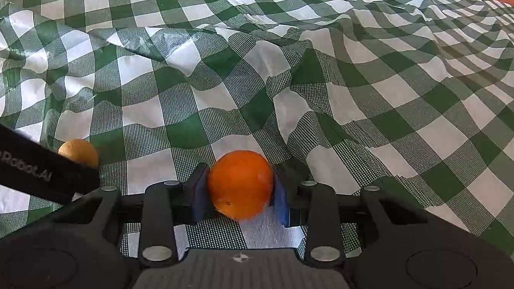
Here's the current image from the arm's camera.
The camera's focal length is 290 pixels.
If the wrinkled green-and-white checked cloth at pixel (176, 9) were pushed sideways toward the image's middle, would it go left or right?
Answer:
Right.
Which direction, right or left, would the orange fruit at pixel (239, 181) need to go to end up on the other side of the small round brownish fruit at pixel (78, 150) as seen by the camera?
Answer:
Left.
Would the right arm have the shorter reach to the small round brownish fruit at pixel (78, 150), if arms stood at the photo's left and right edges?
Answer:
No.
